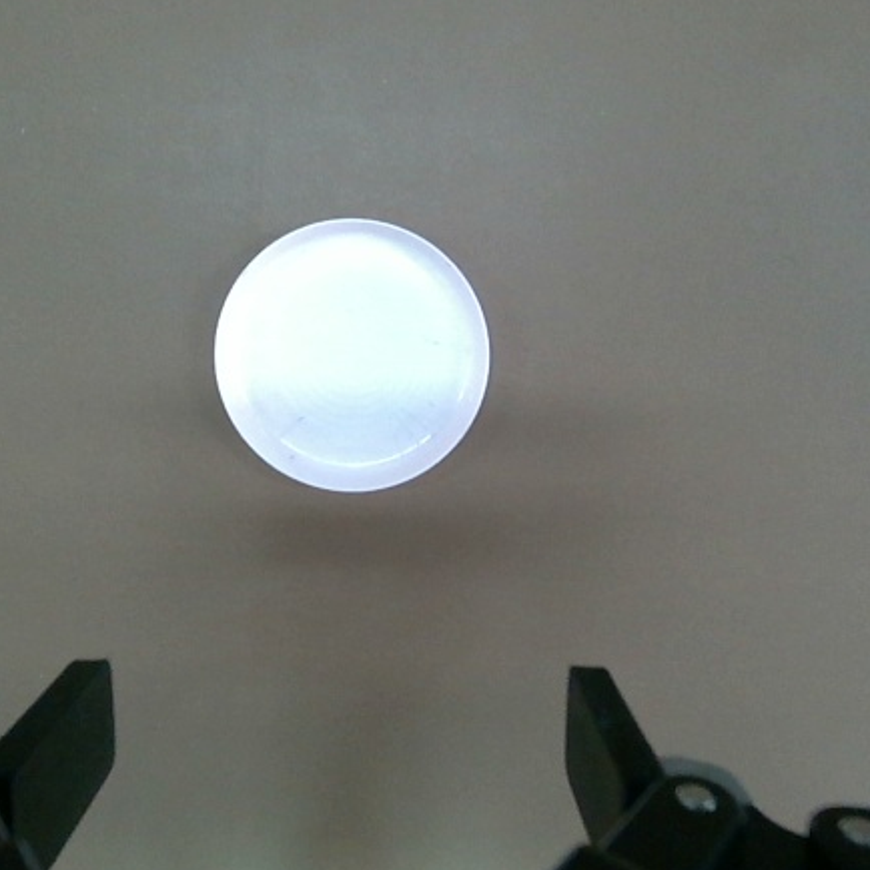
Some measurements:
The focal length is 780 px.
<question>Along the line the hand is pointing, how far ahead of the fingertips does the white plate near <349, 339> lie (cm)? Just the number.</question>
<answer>38.3</answer>
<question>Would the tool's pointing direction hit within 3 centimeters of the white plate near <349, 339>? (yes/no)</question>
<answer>No</answer>
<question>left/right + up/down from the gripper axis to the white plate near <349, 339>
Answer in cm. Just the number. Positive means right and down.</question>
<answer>-1.9, -5.9</answer>
